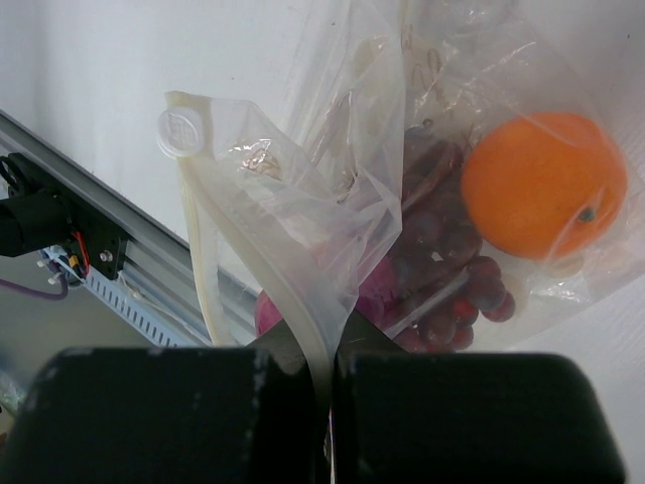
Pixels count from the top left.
how far away is the point at x=214, y=34 from the camera in this shot Roughly 33.3 centimetres
how far away is the point at x=124, y=327 from the camera in this shot Roughly 49.4 centimetres
how far away is the point at x=338, y=310 from the camera in this shot Roughly 9.9 centimetres
how far away is the point at x=19, y=103 from the camera in this shot Roughly 47.5 centimetres
how far away is the point at x=37, y=337 from the camera in this shot Roughly 62.3 centimetres
how far away is the point at x=147, y=104 from the camera in this shot Roughly 38.7 centimetres
